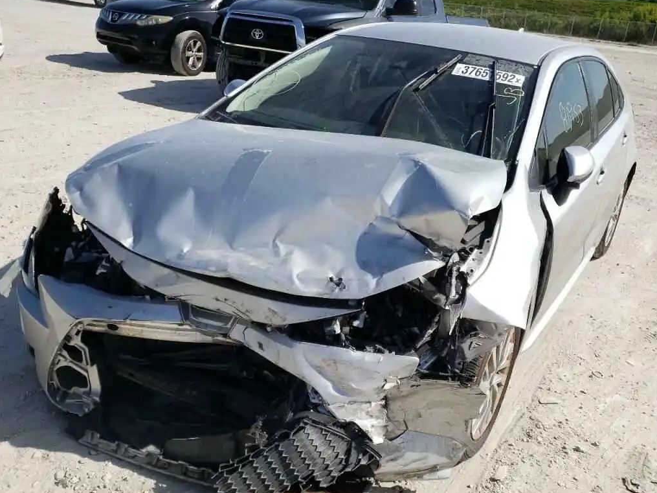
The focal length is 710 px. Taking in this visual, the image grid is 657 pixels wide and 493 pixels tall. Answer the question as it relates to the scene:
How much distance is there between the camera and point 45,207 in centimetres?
336

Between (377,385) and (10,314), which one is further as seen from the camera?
(10,314)

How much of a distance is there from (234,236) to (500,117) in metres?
1.68

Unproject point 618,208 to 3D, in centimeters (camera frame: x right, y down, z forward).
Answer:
(244, -32, 592)

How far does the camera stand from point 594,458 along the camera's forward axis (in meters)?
3.41

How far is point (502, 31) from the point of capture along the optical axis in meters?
4.53

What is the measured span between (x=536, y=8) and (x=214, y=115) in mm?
71281

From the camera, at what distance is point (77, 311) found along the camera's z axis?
2801mm

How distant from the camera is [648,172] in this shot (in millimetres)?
9125

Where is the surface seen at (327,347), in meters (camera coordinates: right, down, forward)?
(0.00, 0.36, 2.55)

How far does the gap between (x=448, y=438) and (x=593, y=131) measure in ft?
8.42

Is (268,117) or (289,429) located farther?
(268,117)

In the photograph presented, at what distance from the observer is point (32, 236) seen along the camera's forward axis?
10.8 feet

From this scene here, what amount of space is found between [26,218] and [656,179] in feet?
23.9

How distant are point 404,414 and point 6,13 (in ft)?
69.1

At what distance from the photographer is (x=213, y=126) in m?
3.83

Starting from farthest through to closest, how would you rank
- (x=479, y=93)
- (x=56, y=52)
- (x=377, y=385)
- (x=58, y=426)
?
(x=56, y=52), (x=479, y=93), (x=58, y=426), (x=377, y=385)

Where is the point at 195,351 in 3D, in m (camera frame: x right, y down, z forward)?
(-0.57, 0.45, 3.08)

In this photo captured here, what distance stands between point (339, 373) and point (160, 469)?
910 millimetres

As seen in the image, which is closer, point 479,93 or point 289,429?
point 289,429

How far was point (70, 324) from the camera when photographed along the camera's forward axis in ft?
9.25

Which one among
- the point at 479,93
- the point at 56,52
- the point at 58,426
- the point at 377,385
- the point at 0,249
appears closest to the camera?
the point at 377,385

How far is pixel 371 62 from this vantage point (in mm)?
4191
